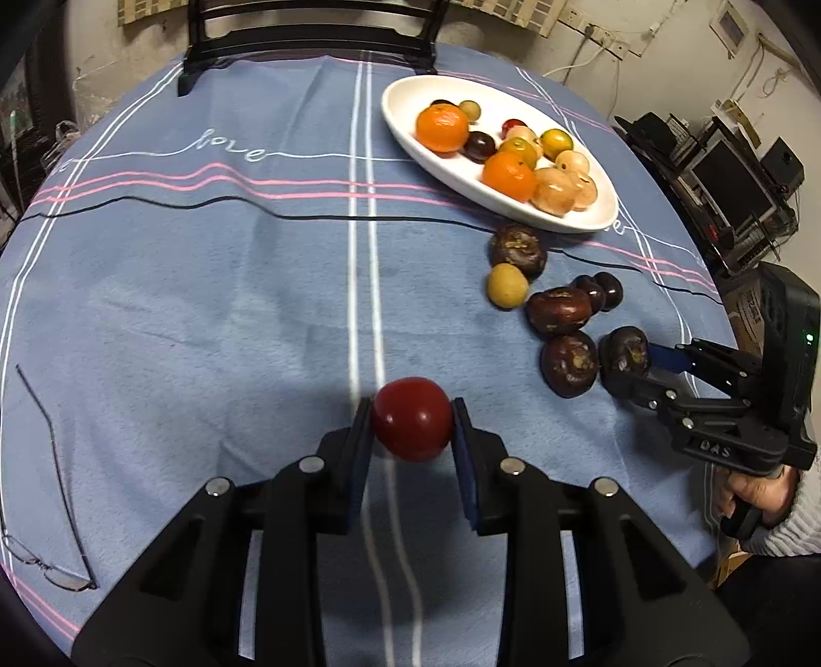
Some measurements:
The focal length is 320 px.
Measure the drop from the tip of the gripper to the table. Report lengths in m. 0.024
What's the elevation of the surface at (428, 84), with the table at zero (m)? 0.032
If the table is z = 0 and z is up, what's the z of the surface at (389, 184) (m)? 0.000
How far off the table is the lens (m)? 0.152
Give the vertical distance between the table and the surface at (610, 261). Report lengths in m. 0.016
